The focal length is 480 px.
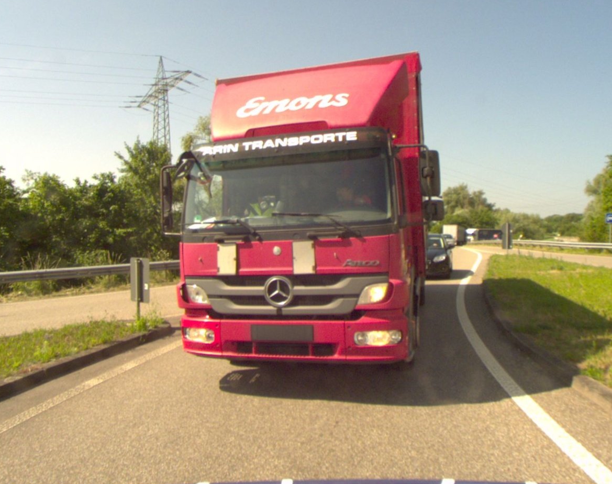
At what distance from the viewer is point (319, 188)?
549cm

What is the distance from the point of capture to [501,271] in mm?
16562

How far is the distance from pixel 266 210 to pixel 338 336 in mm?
1825

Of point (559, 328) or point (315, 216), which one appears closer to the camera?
point (315, 216)

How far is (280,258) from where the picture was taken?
4248 mm

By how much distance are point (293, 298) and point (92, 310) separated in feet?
28.7

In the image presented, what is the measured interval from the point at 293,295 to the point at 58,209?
1975cm

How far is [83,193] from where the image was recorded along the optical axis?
2408 cm

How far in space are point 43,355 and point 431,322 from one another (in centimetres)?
629

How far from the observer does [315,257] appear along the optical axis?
417 centimetres

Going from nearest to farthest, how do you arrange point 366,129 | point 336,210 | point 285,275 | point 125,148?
1. point 285,275
2. point 366,129
3. point 336,210
4. point 125,148

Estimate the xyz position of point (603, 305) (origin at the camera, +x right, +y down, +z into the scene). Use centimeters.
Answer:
(566, 121, 932)

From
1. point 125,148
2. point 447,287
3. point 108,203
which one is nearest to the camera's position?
point 447,287

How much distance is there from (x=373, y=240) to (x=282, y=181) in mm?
1888

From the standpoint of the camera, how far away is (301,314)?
411 cm

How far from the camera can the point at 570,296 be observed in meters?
10.4

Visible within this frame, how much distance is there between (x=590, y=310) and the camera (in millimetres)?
8845

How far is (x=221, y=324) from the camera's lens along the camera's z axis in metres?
4.39

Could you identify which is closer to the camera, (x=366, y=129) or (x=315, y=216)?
(x=366, y=129)

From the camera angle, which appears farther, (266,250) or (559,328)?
(559,328)

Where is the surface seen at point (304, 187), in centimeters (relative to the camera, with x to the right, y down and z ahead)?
(-2, -62, 543)

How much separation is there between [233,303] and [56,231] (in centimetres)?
1904

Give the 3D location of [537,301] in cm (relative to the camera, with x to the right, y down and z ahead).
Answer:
(474, 122, 1002)
